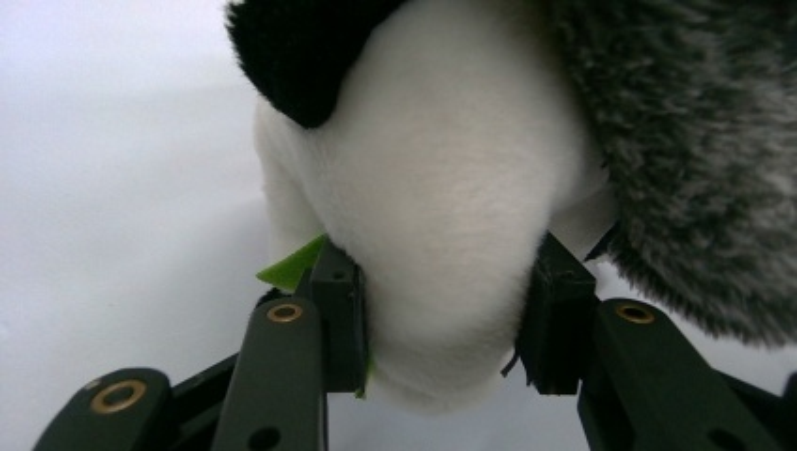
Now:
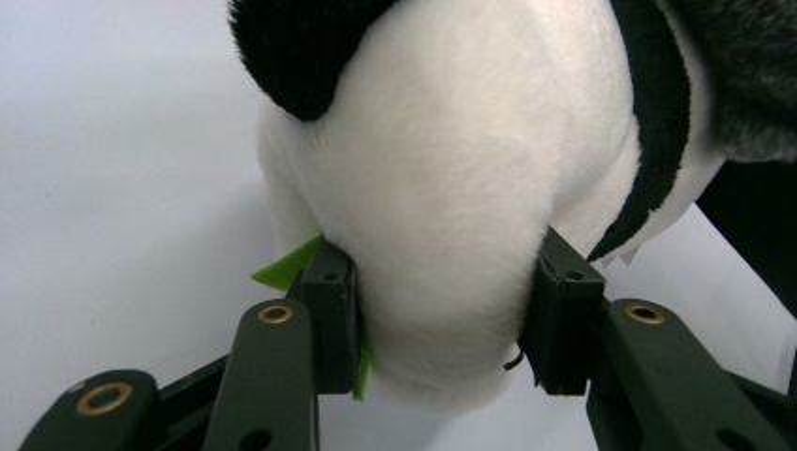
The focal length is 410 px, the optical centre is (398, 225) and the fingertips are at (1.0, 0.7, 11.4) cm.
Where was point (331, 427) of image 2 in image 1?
[337, 428]
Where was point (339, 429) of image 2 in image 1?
[345, 430]
